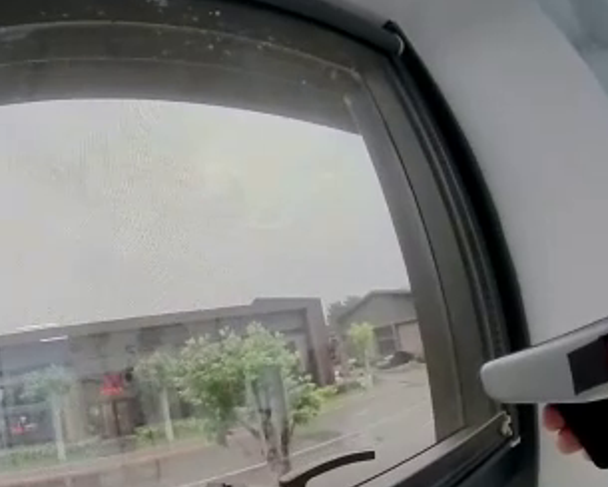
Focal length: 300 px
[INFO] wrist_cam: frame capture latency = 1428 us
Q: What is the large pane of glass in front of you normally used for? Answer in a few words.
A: Seeing outside and letting light in
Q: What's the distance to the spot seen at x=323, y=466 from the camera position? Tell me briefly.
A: About 25.9 cm.
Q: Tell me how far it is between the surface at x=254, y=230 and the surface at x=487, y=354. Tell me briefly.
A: roughly 40.7 cm
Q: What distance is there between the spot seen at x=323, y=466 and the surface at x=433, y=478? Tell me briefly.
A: Approximately 14.4 cm.
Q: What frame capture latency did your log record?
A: The log recorded a frame capture latency of 1428 us.
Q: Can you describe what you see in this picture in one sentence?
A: A dark-framed window with a speckled pane looks out on leafy green trees, low buildings and a pale grey sky, with a grey tool and some fingertips at the right.
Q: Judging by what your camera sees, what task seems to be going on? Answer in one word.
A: Cleaning
